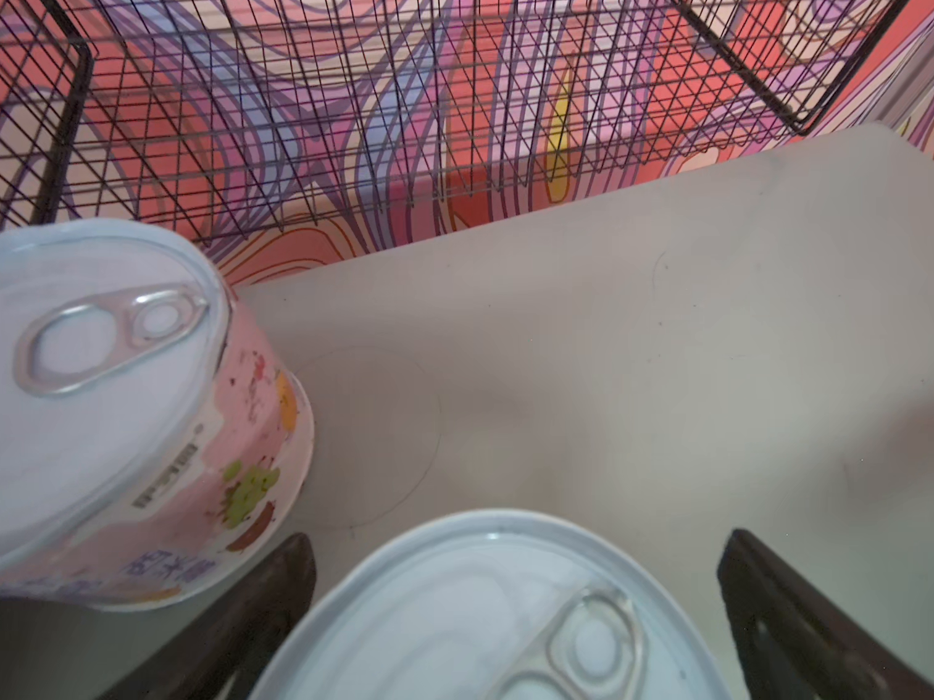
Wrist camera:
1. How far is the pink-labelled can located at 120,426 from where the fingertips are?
It's 83 mm.
